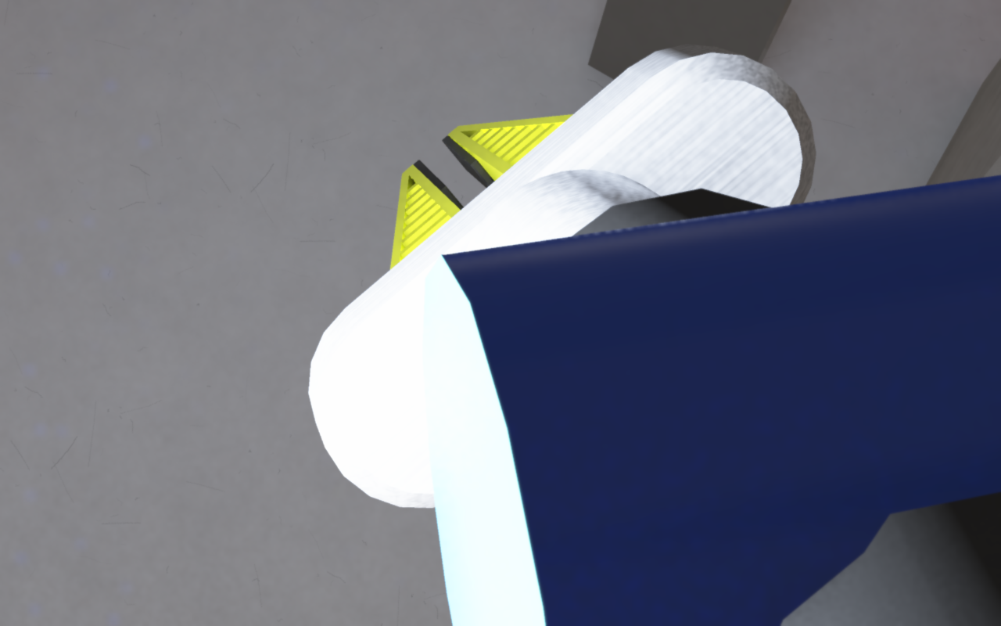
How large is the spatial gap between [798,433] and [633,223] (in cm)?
9.0

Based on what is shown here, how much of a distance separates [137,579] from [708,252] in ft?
5.23

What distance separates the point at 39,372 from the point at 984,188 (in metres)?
1.66

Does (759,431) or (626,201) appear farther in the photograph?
(626,201)

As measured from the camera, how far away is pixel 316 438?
181.8cm

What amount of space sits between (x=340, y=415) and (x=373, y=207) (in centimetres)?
154.1

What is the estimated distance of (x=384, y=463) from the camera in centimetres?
38.1

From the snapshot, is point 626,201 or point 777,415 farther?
point 626,201

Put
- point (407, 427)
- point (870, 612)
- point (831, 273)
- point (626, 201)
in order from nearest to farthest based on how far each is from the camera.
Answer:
point (870, 612) → point (831, 273) → point (626, 201) → point (407, 427)

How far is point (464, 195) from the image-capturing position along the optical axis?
6.315 feet

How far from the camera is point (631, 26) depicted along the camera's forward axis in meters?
1.88

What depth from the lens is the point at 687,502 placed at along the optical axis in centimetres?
19.8

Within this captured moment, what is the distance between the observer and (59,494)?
1.77 meters

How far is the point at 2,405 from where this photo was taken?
5.901 ft

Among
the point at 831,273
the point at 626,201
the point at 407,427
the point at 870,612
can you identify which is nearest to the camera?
the point at 870,612

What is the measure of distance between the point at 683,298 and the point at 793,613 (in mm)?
38

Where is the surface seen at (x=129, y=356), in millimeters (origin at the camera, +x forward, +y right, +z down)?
(1828, -363, 42)

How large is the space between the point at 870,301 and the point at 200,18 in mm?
1816

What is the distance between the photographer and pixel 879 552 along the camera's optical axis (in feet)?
0.65

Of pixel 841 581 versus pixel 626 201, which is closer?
pixel 841 581

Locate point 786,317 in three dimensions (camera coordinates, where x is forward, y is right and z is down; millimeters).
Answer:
(211, 32, 0)

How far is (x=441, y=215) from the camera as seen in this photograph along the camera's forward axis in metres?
0.45

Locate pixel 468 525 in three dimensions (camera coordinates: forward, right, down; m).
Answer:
(0.243, -0.004, 0.028)
